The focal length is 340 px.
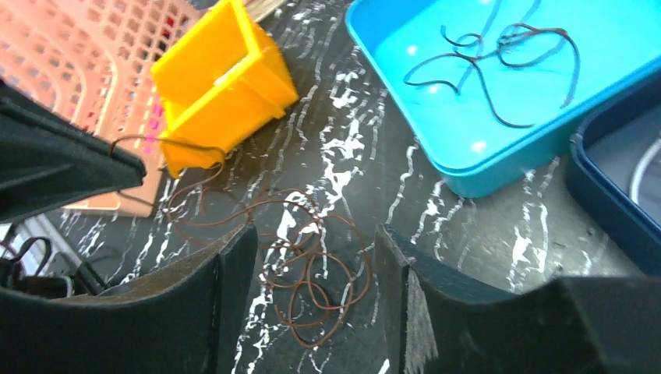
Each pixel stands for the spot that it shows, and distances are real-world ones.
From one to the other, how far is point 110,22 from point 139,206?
22.6 cm

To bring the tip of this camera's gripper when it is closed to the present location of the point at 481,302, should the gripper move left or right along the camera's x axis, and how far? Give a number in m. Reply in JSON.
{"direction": "right", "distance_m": 0.030}

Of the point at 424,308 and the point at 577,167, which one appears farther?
the point at 577,167

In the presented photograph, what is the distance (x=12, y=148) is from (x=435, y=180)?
0.263 metres

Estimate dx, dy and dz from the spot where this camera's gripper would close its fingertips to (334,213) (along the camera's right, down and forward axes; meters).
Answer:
(0.010, 0.003, 0.154)

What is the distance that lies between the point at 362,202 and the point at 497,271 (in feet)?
0.380

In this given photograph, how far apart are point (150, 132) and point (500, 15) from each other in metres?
0.425

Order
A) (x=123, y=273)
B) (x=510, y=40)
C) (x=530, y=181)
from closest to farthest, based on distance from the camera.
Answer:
(x=530, y=181) → (x=510, y=40) → (x=123, y=273)

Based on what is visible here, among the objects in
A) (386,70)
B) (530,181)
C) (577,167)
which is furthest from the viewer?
(386,70)

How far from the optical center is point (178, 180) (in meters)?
0.437

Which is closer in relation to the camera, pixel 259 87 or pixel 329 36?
pixel 259 87

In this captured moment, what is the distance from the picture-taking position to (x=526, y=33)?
0.259 metres

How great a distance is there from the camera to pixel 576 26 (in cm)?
24.4

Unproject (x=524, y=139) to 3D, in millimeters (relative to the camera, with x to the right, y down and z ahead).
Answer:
(109, -29, 190)

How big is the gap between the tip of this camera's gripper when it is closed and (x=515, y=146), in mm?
129

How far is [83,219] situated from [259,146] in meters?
0.365

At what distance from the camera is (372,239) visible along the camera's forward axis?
0.909ft

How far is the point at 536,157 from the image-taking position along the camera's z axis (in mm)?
215

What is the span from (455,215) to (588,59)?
0.141m

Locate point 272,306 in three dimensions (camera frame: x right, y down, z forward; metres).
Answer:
(-0.053, 0.106, 0.307)

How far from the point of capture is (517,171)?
22.2cm

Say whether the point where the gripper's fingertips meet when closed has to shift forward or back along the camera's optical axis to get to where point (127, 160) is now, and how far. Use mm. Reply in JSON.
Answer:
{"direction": "forward", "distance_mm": 58}

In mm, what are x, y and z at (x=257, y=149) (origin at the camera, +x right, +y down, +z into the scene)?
(-82, -45, 377)

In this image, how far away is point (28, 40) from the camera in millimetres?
465

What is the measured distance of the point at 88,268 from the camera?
0.481 meters

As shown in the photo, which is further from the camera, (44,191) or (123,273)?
(123,273)

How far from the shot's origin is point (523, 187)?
23.2cm
